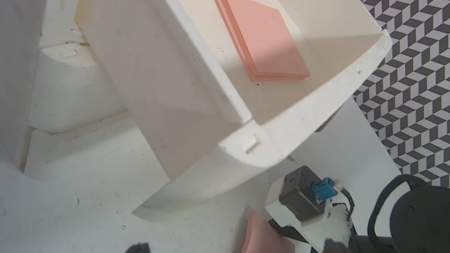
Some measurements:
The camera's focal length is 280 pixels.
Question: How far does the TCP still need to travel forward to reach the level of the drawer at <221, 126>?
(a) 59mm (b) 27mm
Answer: (b) 27mm

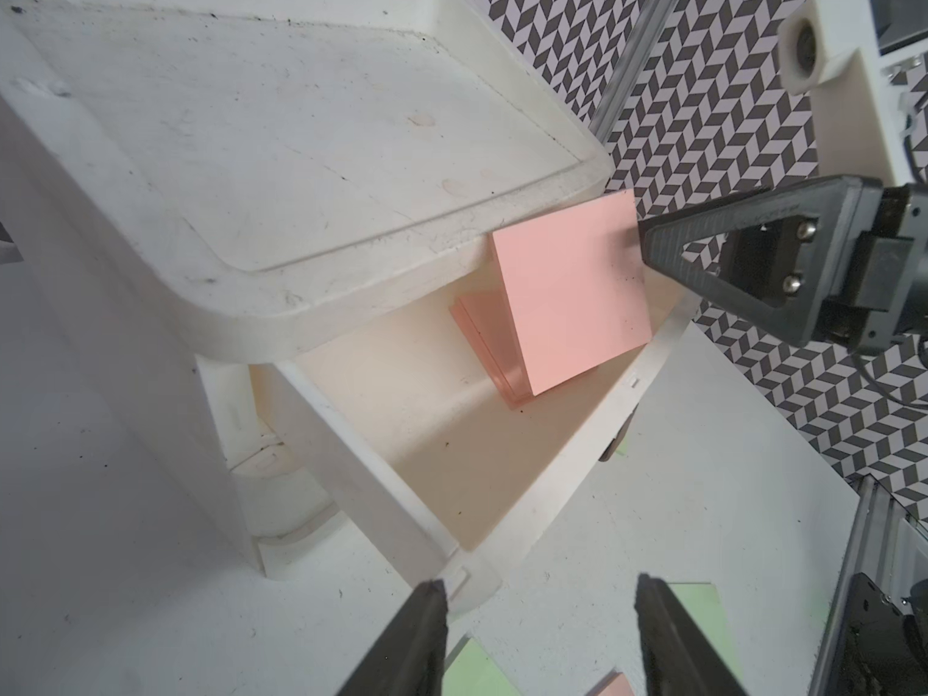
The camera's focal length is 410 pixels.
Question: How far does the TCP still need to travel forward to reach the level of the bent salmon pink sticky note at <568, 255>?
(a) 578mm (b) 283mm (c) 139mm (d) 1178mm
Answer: (c) 139mm

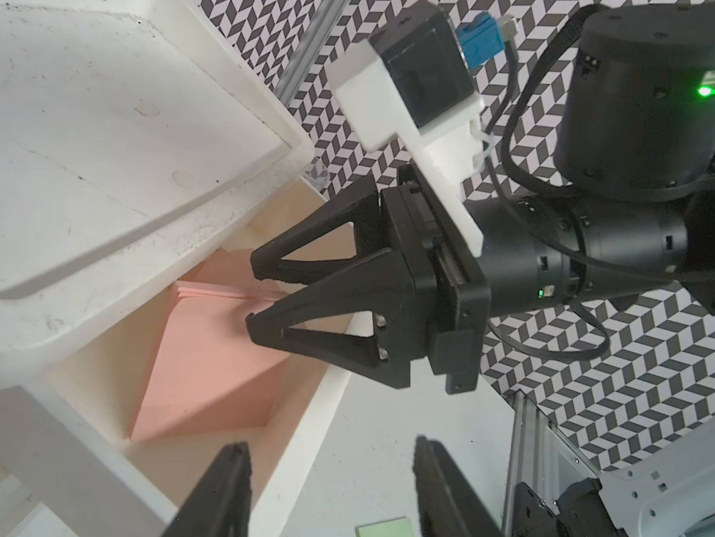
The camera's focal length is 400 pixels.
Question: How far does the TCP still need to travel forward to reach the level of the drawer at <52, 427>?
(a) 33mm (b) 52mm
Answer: (a) 33mm

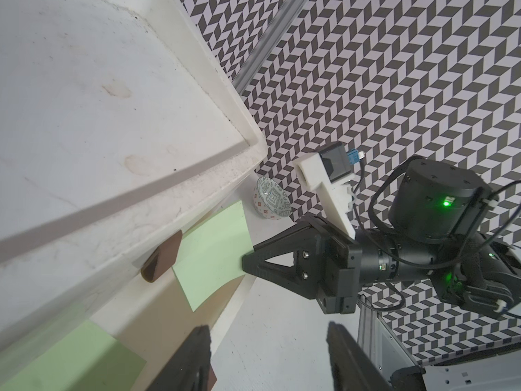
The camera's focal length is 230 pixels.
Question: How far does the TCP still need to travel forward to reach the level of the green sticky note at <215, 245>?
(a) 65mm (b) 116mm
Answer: (b) 116mm

